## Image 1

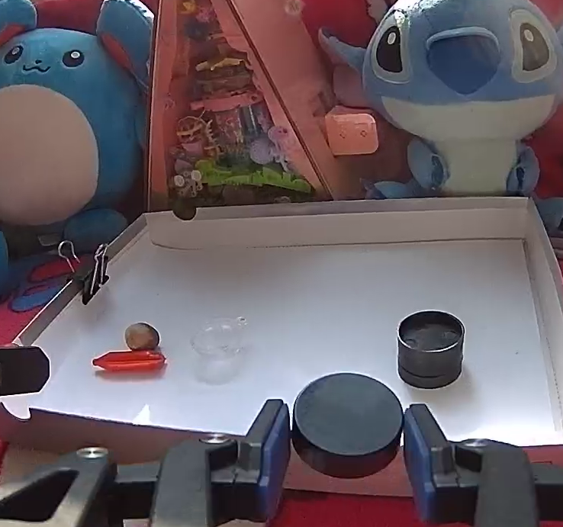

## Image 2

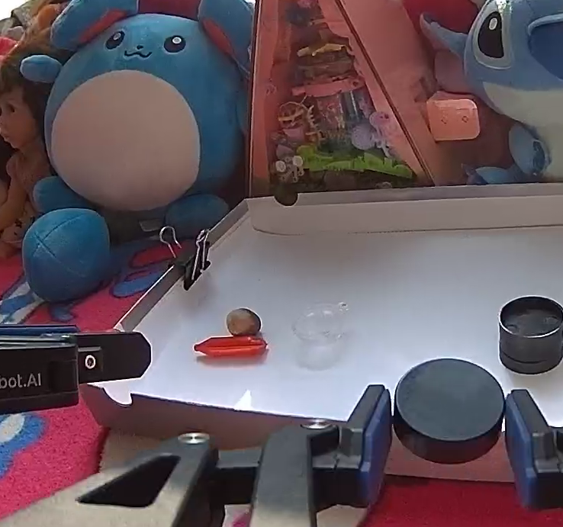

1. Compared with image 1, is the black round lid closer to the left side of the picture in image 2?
No
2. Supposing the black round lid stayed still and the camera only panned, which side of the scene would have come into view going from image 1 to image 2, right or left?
Left
